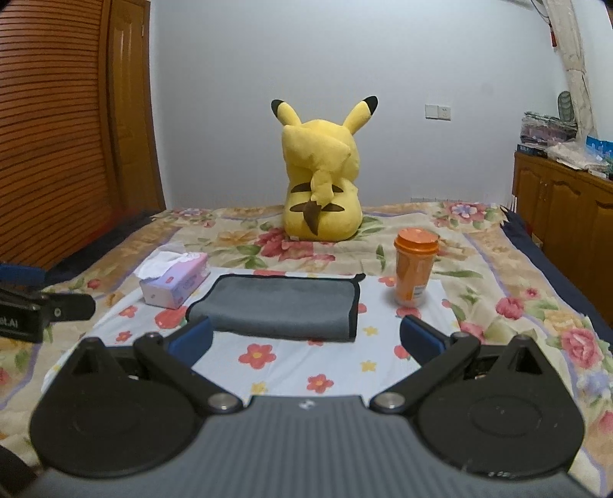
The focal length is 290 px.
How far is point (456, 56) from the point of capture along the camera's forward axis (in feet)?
4.20

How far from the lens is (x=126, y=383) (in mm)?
54

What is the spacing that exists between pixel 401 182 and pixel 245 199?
105.7 cm

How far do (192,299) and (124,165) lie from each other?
4.976 feet

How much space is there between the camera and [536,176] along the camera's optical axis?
1232 mm

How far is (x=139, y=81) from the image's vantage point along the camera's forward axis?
1.47 metres

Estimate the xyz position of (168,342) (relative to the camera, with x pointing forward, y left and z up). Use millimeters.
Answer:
(91, 52, -33)

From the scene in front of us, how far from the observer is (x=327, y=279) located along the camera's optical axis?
593mm

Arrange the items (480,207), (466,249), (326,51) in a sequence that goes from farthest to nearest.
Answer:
(326,51) → (480,207) → (466,249)

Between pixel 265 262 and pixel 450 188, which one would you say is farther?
pixel 450 188

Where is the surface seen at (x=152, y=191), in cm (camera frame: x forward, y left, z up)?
(182.2, 114.7, 44.1)

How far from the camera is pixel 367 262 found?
27.39 inches

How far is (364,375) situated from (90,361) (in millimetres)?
358

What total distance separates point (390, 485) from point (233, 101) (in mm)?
1957

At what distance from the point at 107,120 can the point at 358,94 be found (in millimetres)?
1363

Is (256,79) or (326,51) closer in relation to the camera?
(326,51)

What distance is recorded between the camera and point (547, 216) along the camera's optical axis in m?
1.16

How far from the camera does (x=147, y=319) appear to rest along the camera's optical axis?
1.585ft

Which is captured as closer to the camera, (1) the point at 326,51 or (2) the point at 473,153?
(1) the point at 326,51

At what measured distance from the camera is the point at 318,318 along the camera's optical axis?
45.2 centimetres

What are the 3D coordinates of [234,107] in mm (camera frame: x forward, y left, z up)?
(1644, 485, 943)

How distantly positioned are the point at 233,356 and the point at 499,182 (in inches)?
75.87

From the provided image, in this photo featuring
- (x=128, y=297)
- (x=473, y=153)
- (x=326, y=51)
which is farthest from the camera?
(x=473, y=153)
